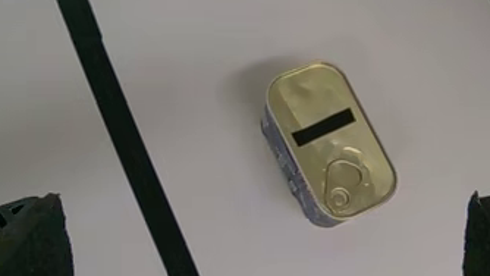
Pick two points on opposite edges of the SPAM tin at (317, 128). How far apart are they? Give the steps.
Physical span ≈ 10.0 cm
Opposite edges: (289, 71), (360, 213)
Apparent span = √((360 − 289)² + (213 − 71)²) = 159 px
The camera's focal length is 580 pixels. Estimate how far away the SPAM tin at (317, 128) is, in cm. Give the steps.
Distance from the camera = focal length × physical span ÷ apparent span = 580 × 10.0 ÷ 159 = 36.5 cm
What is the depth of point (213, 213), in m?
0.38
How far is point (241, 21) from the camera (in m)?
0.42
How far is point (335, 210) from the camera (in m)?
0.35
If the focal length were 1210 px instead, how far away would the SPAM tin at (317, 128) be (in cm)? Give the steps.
Distance from the camera = focal length × physical span ÷ apparent span = 1210 × 10.0 ÷ 159 = 76.1 cm
